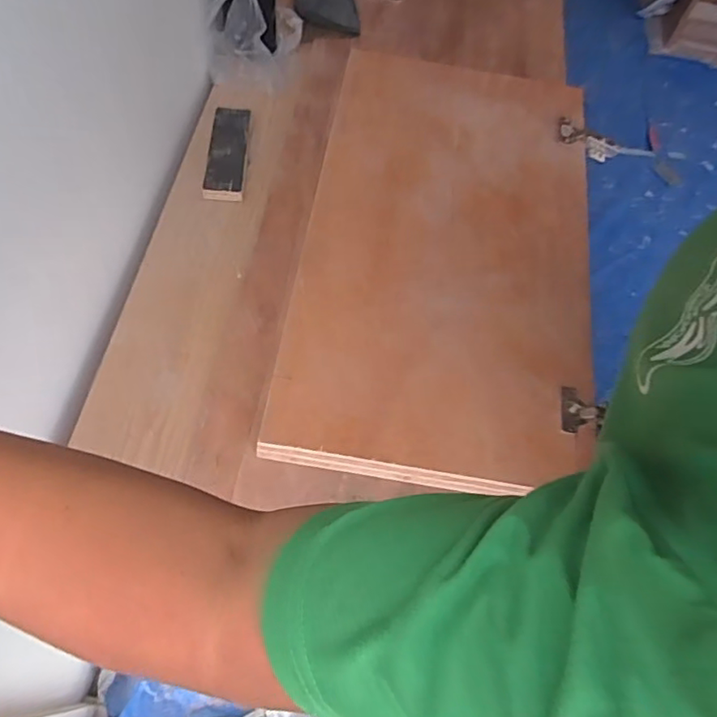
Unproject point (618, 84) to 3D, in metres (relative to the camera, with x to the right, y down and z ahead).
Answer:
(0.881, -0.928, 1.973)

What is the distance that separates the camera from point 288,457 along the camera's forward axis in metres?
0.685

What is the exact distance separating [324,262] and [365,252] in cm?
6.1

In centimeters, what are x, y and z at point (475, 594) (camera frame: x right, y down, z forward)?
(4.0, 8.0, 19.7)

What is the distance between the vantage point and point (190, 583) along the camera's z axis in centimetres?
24.8

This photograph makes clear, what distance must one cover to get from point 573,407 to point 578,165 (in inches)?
16.39

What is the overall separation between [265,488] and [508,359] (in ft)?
1.153

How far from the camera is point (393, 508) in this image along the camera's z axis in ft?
0.824

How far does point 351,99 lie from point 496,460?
627mm

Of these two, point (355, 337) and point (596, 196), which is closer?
point (355, 337)

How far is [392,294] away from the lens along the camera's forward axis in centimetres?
78.7

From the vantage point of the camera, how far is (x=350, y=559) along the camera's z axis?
234 mm

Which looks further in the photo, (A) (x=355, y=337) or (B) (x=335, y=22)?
(B) (x=335, y=22)

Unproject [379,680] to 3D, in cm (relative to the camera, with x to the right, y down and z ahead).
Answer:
(0.8, 11.6, 21.0)

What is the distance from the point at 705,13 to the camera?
2077 millimetres

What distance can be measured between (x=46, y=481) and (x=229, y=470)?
1.411 ft

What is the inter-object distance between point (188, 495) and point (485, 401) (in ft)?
1.677

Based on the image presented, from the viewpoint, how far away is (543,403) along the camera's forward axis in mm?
741

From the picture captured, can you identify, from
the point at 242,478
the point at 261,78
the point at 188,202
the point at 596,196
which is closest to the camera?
the point at 242,478

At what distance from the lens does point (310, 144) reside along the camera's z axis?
0.920m

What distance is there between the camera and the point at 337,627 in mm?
221

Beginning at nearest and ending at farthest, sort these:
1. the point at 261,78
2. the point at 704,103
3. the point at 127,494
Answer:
the point at 127,494, the point at 261,78, the point at 704,103

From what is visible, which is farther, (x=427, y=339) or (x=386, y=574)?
(x=427, y=339)
